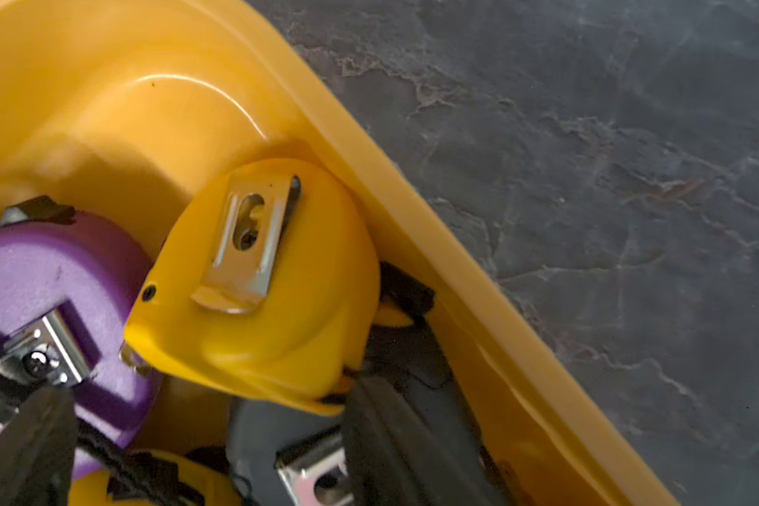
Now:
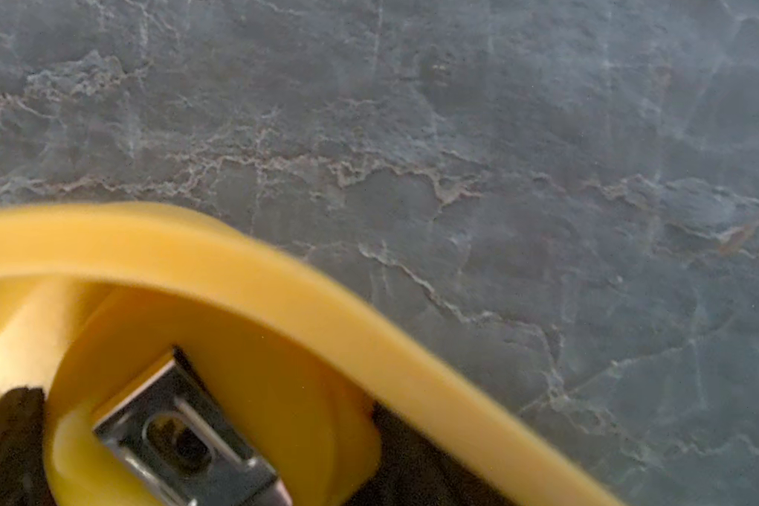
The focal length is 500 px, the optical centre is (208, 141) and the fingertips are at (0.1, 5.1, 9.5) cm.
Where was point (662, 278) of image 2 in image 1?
[601, 208]
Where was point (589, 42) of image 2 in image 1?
[569, 1]
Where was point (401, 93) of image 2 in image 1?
[403, 14]
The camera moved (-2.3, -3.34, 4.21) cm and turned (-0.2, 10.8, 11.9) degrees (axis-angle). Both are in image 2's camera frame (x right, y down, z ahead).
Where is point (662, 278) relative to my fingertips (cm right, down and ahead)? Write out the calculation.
In image 1: (601, 208)
Lens distortion: small
Corrected for the turn = (601, 208) rotated by (0.2, -10.8, -11.9) degrees = (472, 135)
Disparity in x = 472 - 662 = -190 px
Pixels from centre = 472 - 208 = 264 px
Depth = (focal length · move right - pixels from centre · move ahead) / disparity = (500 · (-2.3) - 264 · 4.21) / (-190) = (-1150 - 1111.44) / (-190) = -2261.44 / (-190) = 11.9 cm
Right of the camera ≈ 10.8 cm
Down from the camera ≈ 3.1 cm
From the fingertips = (right, down, depth) - fingertips = (10.8, 3.1, 11.9) - (0.1, 5.1, 9.5) = (10.7, -2.0, 2.4) cm
Between the fingers? no
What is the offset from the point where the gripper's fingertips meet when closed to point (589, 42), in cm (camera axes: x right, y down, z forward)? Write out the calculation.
In image 1: (569, 1)
Lens distortion: small
Corrected for the turn = (569, 1) rotated by (0.2, -10.8, -11.9) degrees = (411, -42)
Disparity in x = 411 - 589 = -178 px
Pixels from centre = 411 - 208 = 203 px
Depth = (focal length · move right - pixels from centre · move ahead) / disparity = (500 · (-2.3) - 203 · 4.21) / (-178) = (-1150 - 854.63) / (-178) = -2004.63 / (-178) = 11.3 cm
Right of the camera = (x - centre x) · depth / focal length = (589 - 208) · 11.3 / 500 = 8.6 cm
Down from the camera = (y - centre y) · depth / focal length = (42 - 141) · 11.3 / 500 = -2.2 cm
From the fingertips = (right, down, depth) - fingertips = (8.6, -2.2, 11.3) - (0.1, 5.1, 9.5) = (8.5, -7.3, 1.8) cm
Between the fingers? no
